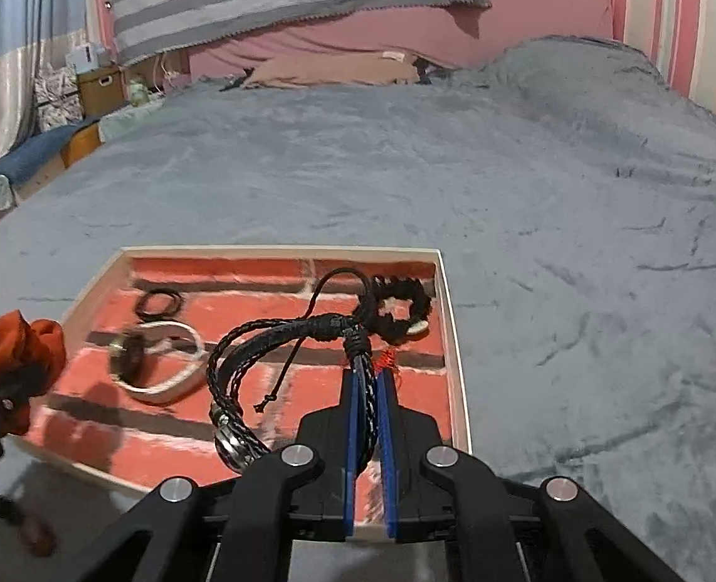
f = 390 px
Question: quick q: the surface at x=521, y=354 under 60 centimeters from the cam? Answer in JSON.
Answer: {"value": true}

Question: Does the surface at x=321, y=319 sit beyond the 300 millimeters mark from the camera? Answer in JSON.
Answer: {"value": false}

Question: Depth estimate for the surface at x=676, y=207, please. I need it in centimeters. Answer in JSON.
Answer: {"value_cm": 40.9}

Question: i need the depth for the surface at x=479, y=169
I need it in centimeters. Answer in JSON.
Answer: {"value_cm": 58.8}

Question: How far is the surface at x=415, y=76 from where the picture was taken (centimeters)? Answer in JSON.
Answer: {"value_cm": 128.8}

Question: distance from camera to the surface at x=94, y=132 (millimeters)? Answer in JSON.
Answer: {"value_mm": 1455}

